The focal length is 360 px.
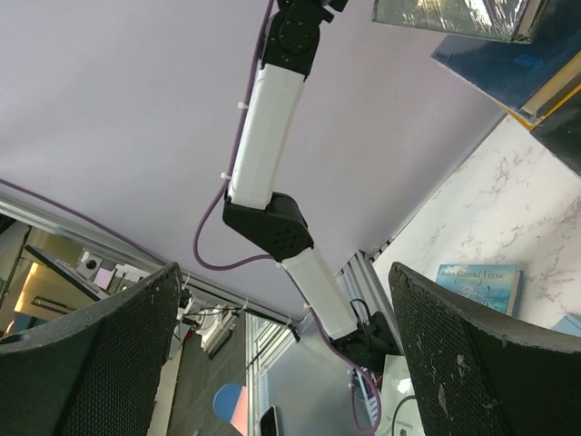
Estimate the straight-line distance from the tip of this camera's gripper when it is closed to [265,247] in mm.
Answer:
341

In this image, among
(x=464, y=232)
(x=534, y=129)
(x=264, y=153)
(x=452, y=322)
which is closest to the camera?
(x=452, y=322)

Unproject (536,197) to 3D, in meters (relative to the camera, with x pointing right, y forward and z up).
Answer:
(0.408, 0.577, 0.035)

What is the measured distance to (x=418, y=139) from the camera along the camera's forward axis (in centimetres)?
80.6

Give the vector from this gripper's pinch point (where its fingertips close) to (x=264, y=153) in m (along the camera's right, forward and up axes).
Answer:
(-0.028, 0.295, 0.103)

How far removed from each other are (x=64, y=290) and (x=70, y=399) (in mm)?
5663

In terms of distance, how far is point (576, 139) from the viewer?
14.8cm

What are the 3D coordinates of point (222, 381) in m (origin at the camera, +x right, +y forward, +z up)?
(-0.608, 3.266, -1.499)

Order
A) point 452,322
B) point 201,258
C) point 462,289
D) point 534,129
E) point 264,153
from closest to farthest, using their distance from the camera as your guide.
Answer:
1. point 452,322
2. point 534,129
3. point 264,153
4. point 462,289
5. point 201,258

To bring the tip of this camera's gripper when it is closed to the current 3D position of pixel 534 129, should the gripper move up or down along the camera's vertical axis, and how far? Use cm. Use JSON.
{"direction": "up", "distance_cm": 6.4}

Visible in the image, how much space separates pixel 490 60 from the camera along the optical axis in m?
0.25

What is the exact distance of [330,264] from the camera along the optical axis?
0.97 metres

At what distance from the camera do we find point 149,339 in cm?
11.3

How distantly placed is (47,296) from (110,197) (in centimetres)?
496.0

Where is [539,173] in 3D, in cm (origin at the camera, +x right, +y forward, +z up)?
(42.3, 59.2, 7.7)

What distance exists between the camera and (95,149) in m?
0.74

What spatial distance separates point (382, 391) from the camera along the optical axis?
634 millimetres

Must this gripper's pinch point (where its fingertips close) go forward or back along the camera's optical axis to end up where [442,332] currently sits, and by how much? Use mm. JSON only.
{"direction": "back", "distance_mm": 53}

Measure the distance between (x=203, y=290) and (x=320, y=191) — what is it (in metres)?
0.41

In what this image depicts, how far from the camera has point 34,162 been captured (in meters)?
0.75

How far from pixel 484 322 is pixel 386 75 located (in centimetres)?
73.5

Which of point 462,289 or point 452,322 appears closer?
point 452,322

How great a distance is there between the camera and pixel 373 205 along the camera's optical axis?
0.89 m

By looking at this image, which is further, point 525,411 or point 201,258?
point 201,258

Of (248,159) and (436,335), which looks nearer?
(436,335)

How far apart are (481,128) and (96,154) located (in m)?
0.83

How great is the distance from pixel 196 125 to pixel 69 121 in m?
0.25
